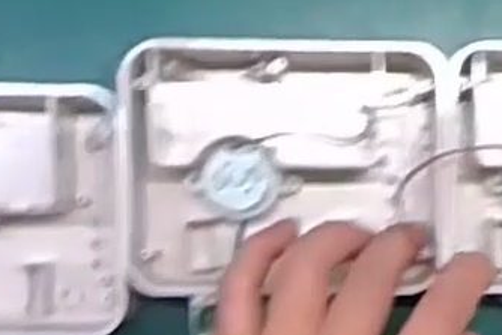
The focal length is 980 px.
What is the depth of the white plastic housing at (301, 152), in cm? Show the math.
Edges: (120, 148), (441, 146)
Real size ≈ 13.3 cm
Size in the image = √((441 - 120)² + (148 - 146)²) = 321 px
Depth = focal length × real size / size in the image = 980 × 13.3 / 321 = 40.6 cm
